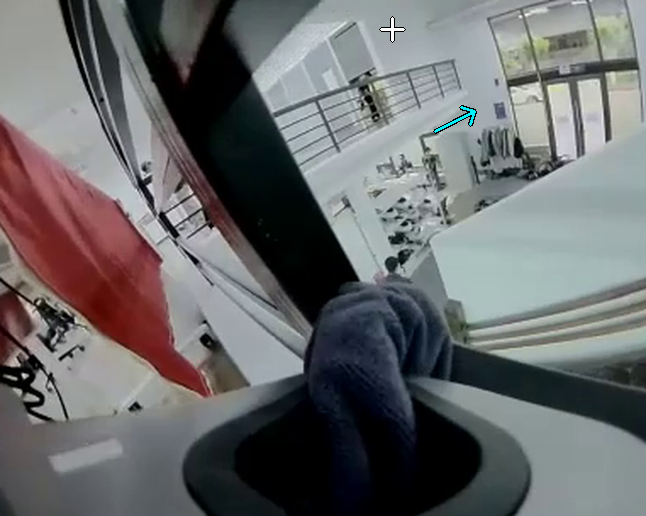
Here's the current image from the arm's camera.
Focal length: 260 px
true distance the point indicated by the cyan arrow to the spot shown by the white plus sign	329 centimeters
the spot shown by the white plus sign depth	405 centimeters
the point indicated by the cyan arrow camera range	566 centimeters
